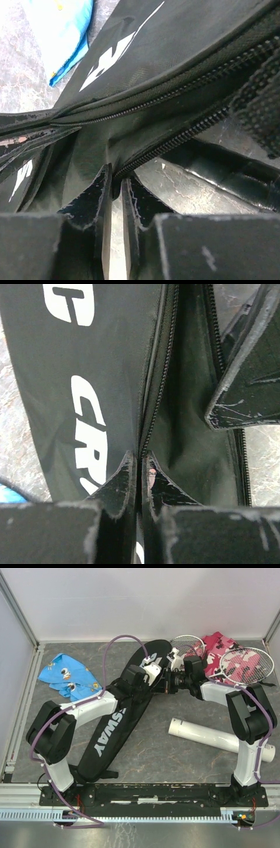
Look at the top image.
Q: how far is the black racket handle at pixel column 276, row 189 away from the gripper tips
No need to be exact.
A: 8 cm
